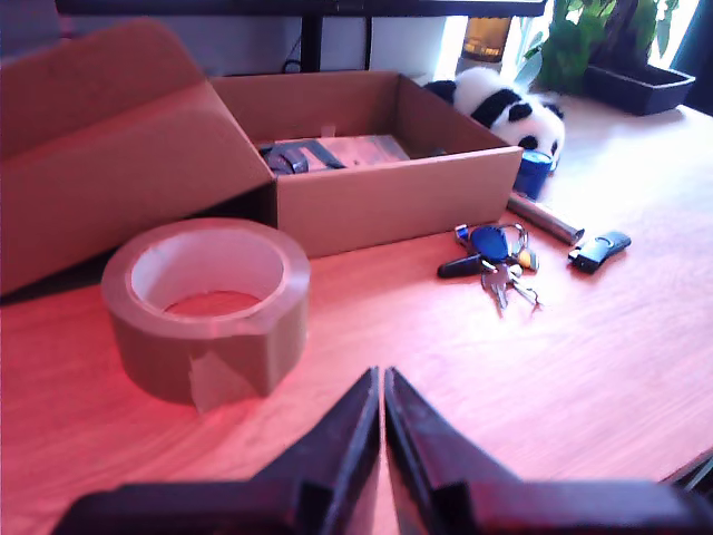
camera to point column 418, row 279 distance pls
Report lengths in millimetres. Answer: Somewhere near 364 millimetres.
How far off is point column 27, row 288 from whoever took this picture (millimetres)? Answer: Maybe 316 millimetres.
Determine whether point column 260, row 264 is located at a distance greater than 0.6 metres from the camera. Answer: No
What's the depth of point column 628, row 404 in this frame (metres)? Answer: Close to 0.291 metres.
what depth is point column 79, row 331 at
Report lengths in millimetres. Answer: It's 292 millimetres away.
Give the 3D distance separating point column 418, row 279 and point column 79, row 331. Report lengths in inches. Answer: They're about 8.5 inches apart.
